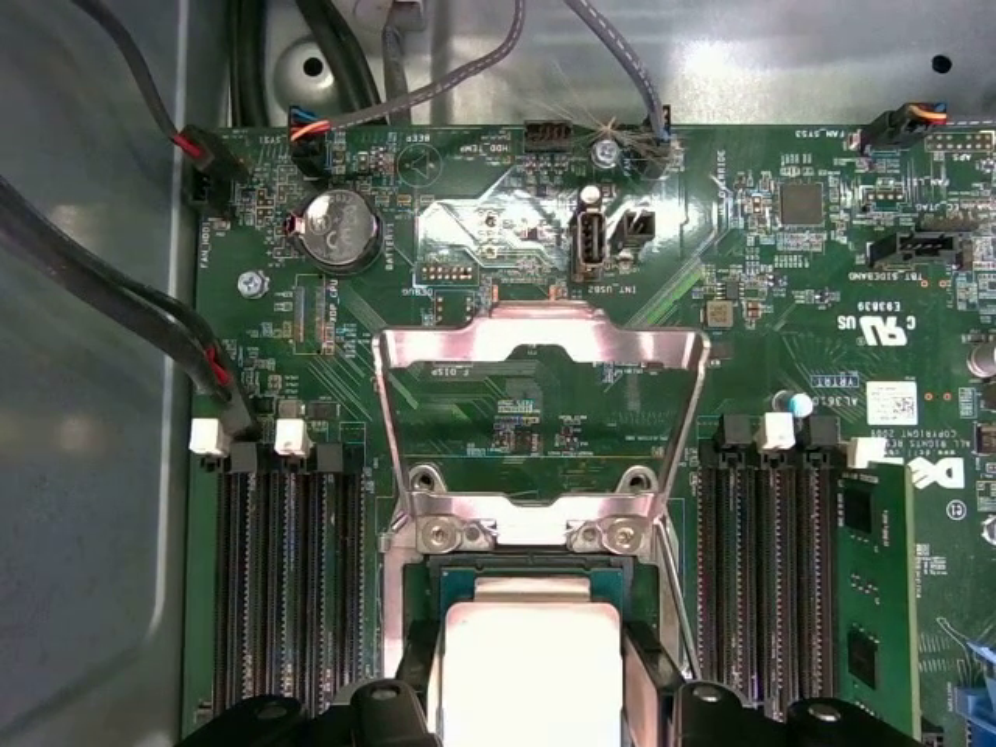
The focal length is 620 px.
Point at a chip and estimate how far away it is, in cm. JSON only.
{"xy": [800, 206], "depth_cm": 16.3}
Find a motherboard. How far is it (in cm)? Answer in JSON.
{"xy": [828, 260], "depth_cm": 16.2}
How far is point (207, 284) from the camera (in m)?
0.17
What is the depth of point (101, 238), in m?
0.13
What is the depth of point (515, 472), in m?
0.16
